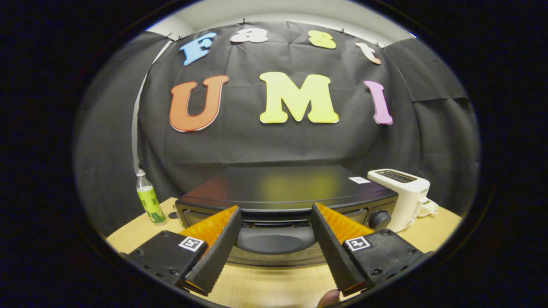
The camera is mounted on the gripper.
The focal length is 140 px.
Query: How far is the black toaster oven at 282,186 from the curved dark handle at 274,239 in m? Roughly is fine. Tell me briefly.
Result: Around 0.12 meters, point to point.
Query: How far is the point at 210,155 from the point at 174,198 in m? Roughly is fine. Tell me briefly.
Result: Around 0.30 meters, point to point.
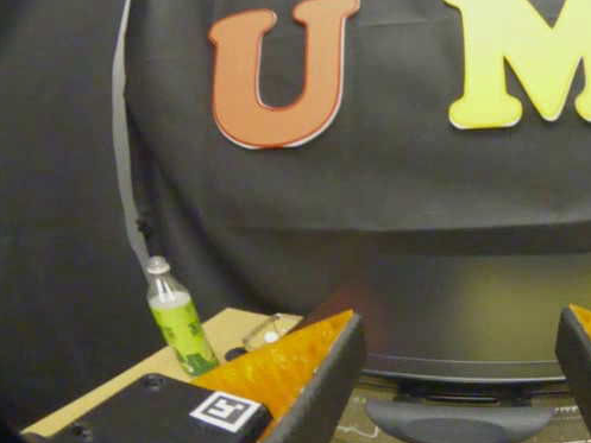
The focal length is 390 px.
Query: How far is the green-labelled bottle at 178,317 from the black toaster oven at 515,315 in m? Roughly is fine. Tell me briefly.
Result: Around 0.39 meters, point to point.
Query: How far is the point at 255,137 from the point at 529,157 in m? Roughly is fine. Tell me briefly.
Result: Around 0.46 meters, point to point.
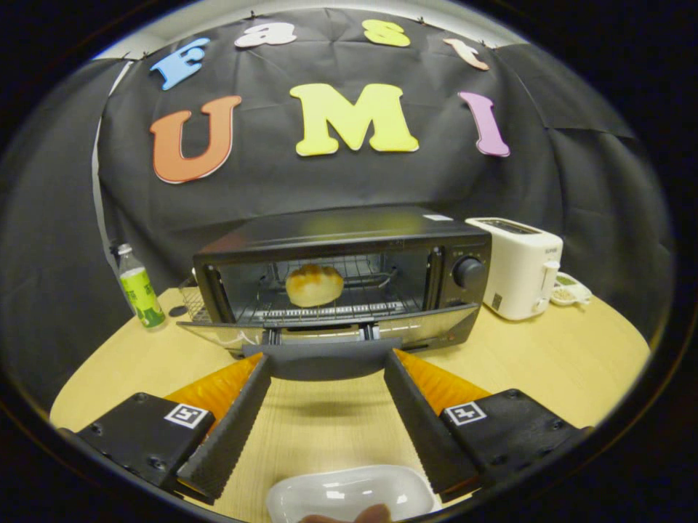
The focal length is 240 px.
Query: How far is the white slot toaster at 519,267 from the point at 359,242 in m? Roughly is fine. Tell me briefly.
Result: Around 0.27 meters, point to point.
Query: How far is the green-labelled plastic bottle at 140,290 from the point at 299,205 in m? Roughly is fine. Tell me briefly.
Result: Around 0.43 meters, point to point.
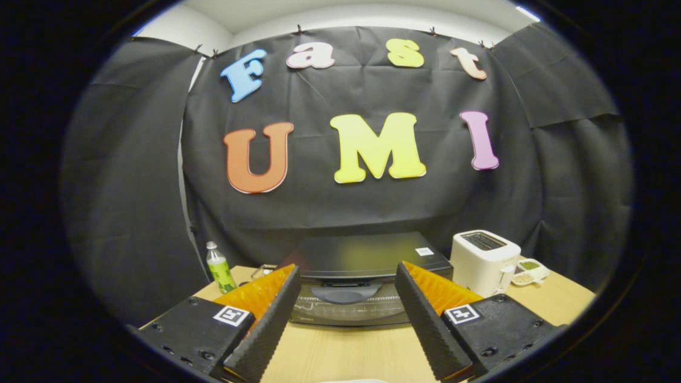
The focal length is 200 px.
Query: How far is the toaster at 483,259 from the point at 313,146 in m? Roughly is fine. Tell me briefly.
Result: Around 0.68 meters, point to point.
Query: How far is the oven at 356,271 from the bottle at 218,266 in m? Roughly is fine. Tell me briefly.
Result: Around 0.39 meters, point to point.
